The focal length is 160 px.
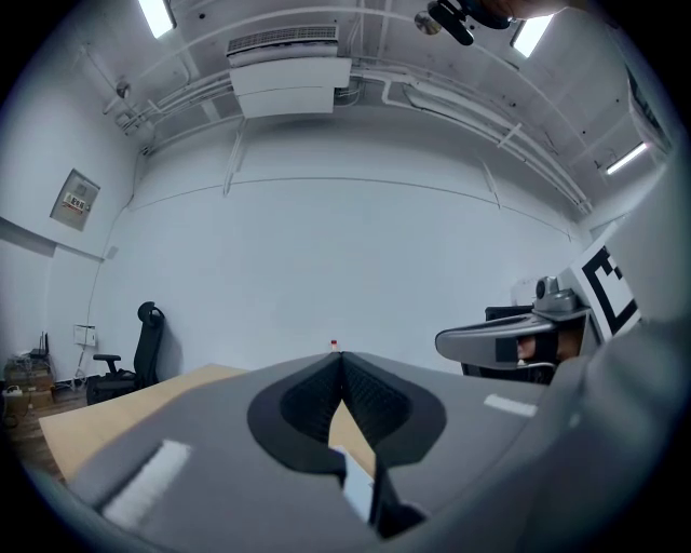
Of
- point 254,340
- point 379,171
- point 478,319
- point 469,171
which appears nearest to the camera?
point 254,340

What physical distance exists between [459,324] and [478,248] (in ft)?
2.257

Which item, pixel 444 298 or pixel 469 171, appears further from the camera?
pixel 469 171

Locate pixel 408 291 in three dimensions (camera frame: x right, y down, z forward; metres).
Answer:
(0.433, 0.112, 1.034)

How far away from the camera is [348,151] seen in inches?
50.93

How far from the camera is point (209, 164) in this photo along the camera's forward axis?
45.70 inches

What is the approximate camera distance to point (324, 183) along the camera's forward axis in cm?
117.1

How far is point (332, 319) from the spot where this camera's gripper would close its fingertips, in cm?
88.6

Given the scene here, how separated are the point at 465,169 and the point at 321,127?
5.454ft

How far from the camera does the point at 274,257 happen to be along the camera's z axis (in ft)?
3.348

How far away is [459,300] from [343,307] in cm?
85.5

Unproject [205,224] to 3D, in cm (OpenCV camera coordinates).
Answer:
(-109.0, -39.7, 103.6)

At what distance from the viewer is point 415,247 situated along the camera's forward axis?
3.630ft

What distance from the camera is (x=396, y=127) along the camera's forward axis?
1454mm

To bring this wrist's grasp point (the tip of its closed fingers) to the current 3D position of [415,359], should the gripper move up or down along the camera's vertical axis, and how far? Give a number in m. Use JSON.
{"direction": "down", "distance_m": 0.499}

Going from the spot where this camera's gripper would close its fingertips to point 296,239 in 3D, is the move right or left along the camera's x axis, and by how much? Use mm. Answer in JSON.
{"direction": "left", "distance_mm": 323}

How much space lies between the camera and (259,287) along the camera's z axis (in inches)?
38.29

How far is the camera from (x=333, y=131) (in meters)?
1.357

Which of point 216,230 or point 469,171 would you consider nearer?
point 216,230

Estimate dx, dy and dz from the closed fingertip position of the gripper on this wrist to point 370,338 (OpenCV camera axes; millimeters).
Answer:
(161, 343, 843)

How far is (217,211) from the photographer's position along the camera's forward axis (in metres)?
1.065

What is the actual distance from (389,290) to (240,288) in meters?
0.972

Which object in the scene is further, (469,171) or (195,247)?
(469,171)

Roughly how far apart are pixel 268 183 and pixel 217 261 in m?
0.725

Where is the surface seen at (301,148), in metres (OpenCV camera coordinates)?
(-0.386, -1.171, 1.272)

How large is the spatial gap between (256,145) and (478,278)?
238.2 centimetres

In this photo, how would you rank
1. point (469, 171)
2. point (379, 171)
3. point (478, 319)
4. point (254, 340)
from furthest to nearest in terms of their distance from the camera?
point (469, 171) → point (379, 171) → point (478, 319) → point (254, 340)
